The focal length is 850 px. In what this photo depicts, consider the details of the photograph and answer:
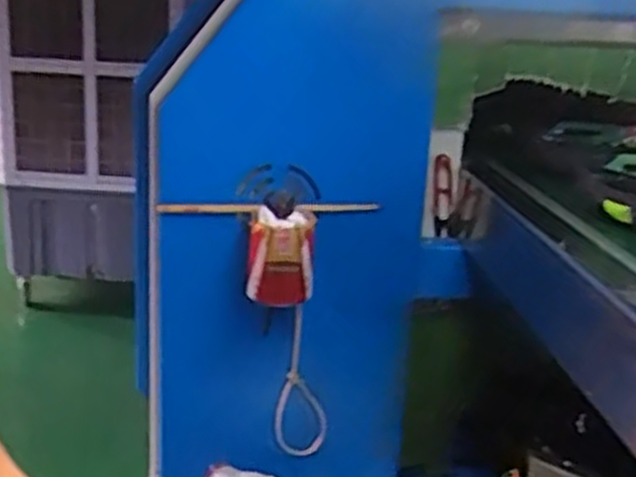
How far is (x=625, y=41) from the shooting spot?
911 mm

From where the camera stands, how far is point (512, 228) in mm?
752

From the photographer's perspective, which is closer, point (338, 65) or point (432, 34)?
point (432, 34)

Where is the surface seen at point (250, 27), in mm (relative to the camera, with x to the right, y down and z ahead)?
(-79, -246, 992)

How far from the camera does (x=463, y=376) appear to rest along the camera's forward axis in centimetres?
100.4

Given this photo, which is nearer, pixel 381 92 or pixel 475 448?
pixel 381 92

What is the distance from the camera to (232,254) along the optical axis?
924 millimetres

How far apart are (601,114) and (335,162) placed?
0.406 metres

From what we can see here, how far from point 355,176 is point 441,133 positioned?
115 millimetres

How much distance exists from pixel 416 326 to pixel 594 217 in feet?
0.971

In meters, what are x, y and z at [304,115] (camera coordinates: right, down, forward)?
(-0.017, -0.146, 1.007)

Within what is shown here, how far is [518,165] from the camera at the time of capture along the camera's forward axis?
914mm

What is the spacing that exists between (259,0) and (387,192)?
26.5cm

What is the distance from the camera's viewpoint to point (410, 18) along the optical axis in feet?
2.844

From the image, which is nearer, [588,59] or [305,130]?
[588,59]

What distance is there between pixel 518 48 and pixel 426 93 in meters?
0.105

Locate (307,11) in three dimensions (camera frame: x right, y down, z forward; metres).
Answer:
(-0.012, -0.249, 0.937)

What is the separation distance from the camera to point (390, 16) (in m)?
0.878

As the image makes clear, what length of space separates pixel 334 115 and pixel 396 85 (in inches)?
3.65

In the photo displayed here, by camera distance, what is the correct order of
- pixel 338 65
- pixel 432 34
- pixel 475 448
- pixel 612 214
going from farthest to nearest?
pixel 475 448
pixel 338 65
pixel 432 34
pixel 612 214

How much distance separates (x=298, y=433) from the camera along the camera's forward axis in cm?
96.6

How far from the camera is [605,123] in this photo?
1158mm

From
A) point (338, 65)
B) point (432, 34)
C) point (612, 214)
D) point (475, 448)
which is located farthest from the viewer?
point (475, 448)
